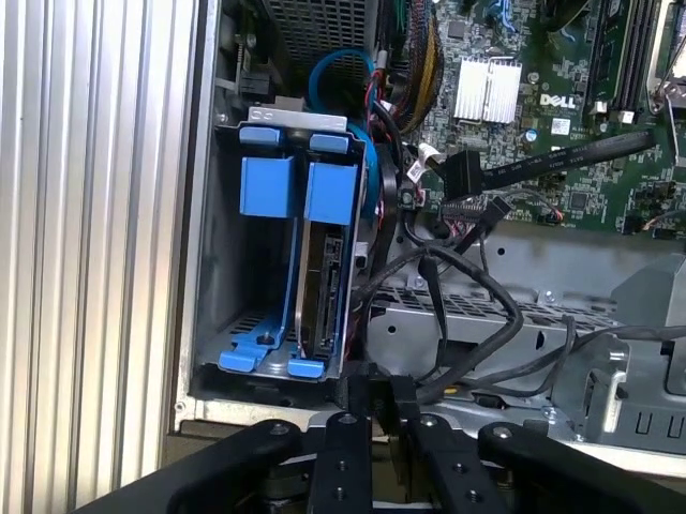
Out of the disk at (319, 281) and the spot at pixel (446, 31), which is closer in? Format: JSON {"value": "disk at (319, 281)"}
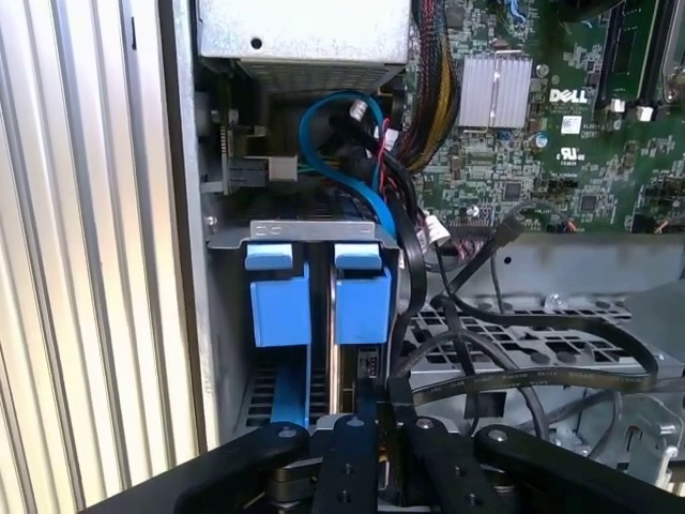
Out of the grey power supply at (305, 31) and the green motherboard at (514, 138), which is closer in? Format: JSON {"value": "grey power supply"}
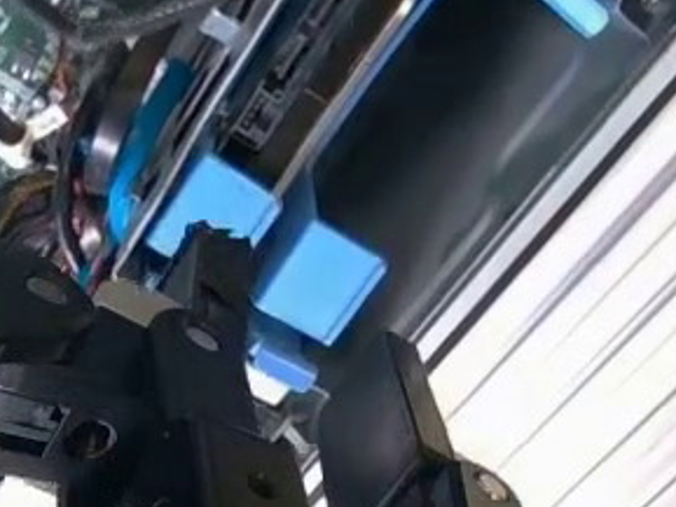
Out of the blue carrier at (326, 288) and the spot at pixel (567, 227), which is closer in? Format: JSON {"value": "blue carrier at (326, 288)"}
